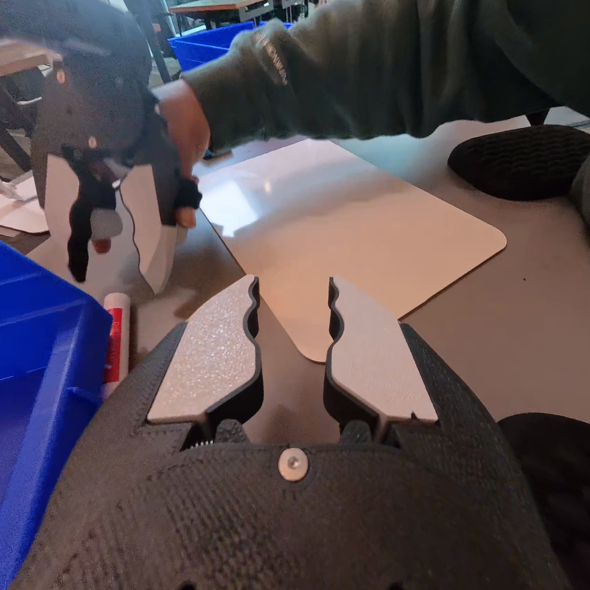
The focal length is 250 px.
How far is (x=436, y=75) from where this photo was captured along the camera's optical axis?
8.83 inches

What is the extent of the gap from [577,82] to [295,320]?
293 millimetres

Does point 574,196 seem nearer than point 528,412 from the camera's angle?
No

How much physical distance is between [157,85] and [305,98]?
2740 mm

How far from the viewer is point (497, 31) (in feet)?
0.632

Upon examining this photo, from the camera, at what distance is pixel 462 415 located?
0.063 m

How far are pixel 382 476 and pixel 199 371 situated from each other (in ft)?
0.177

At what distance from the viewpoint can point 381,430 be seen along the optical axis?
0.064 meters

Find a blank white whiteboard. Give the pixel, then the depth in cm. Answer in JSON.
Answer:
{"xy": [344, 230], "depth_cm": 26.1}

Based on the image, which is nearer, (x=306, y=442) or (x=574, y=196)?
(x=306, y=442)

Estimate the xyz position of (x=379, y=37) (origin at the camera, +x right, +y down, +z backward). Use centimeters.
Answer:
(7.2, -21.8, -20.9)

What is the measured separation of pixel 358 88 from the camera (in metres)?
0.227

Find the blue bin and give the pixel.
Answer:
(44, 351)

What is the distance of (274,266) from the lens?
0.237 m

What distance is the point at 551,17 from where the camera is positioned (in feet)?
0.581

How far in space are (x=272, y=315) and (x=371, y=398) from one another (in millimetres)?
144

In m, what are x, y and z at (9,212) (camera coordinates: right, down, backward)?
(-0.379, -0.109, -0.328)

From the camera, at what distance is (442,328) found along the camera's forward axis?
187 mm

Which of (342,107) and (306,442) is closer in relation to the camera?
(306,442)
